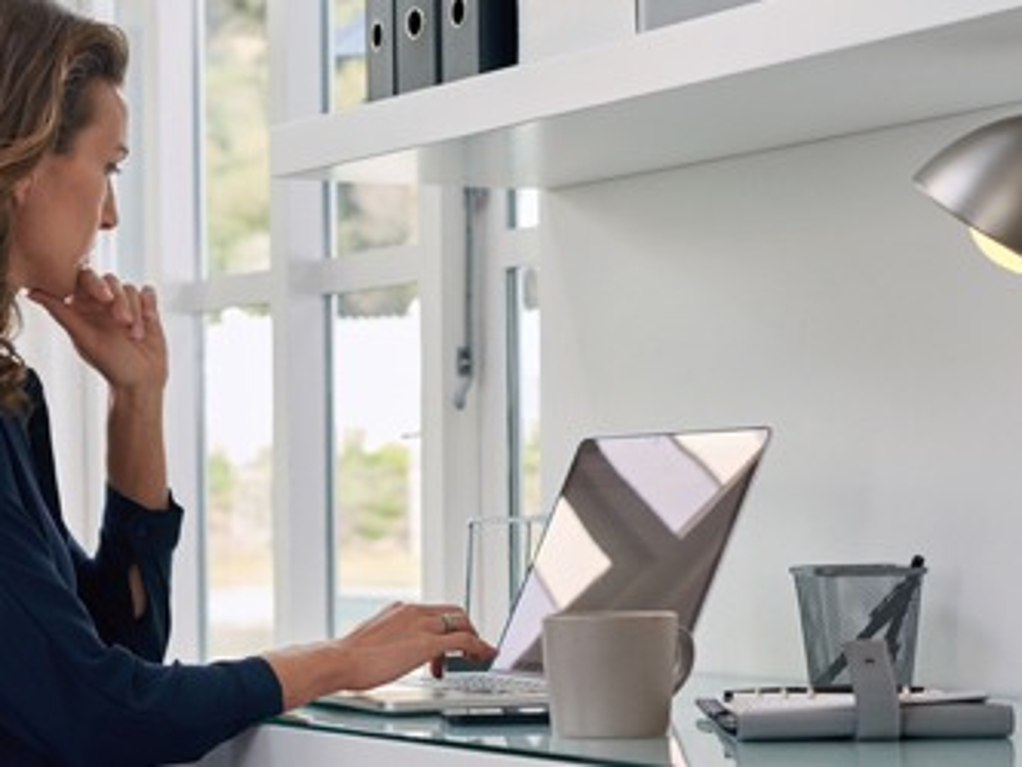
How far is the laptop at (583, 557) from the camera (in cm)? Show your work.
Edges: (322, 702), (771, 432)
True size: about 45.1 cm
Size in pixels = sqrt((771 - 322)^2 + (702 - 432)^2) = 524 px
Focal length: about 2760 px
Distance from the camera = focal length * true size / size in pixels = 2760 * 45.1 / 524 = 237.5 cm
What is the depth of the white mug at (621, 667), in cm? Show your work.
Edges: (545, 674), (683, 675)
True size: about 9.3 cm
Size in pixels = sqrt((683 - 545)^2 + (675 - 674)^2) = 138 px
Distance from the camera = focal length * true size / size in pixels = 2760 * 9.3 / 138 = 186.0 cm
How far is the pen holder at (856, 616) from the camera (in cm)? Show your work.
Edges: (789, 571), (927, 571)
True size: about 11.2 cm
Size in pixels = 927 - 789 = 138 px
Distance from the camera = focal length * true size / size in pixels = 2760 * 11.2 / 138 = 224.0 cm
